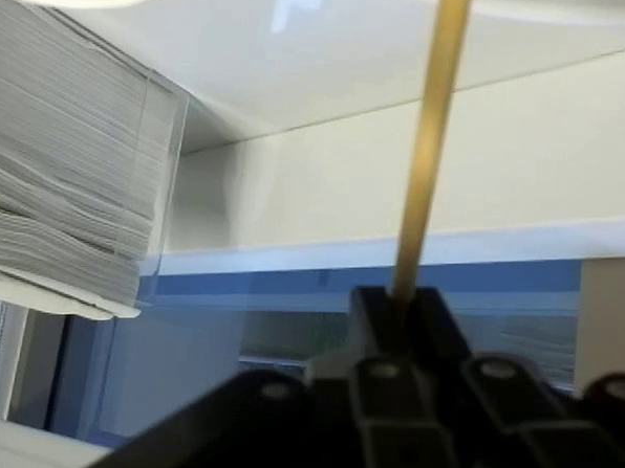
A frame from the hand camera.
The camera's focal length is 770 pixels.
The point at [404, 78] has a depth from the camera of 21.4 in.
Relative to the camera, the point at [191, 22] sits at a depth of 19.7 in.
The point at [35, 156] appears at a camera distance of 19.6 in.
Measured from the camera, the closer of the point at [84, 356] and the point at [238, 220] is the point at [238, 220].
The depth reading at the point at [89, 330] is 47.9 in.
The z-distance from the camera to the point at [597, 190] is 18.6 in.
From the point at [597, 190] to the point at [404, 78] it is 6.0 in.
